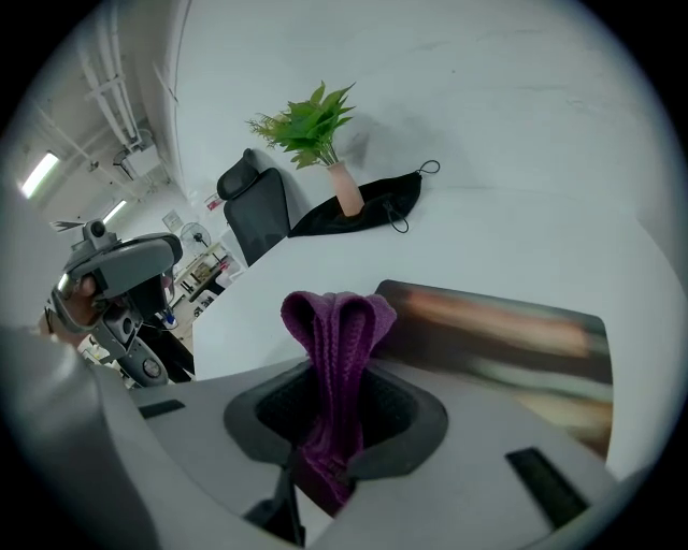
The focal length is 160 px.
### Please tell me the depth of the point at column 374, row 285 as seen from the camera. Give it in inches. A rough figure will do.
Its depth is about 8 inches.

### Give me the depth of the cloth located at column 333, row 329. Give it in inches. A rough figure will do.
About 3 inches.

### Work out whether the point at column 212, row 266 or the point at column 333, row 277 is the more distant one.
The point at column 212, row 266 is the farther one.

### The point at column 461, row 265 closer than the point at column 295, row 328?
no

